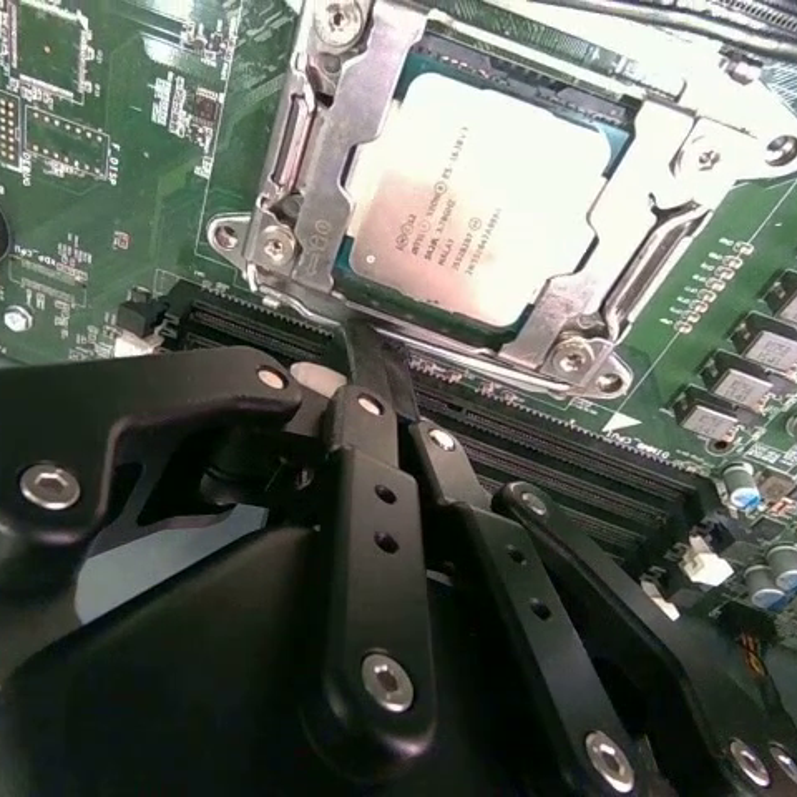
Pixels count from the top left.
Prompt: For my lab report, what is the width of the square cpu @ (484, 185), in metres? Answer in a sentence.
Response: For the square cpu @ (484, 185), the width is 0.046 m.

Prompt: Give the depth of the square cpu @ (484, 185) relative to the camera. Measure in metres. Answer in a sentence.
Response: The square cpu @ (484, 185) appears at a camera distance of 0.125 m.

